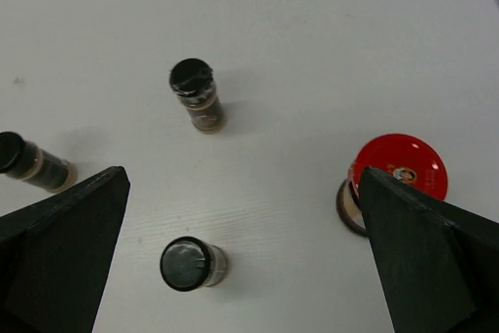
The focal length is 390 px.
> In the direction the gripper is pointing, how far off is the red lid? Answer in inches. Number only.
3.3
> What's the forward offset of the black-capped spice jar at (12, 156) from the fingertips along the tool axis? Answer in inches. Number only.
4.7
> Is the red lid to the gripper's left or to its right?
right
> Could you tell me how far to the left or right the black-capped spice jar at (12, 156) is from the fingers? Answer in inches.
left by 8.2
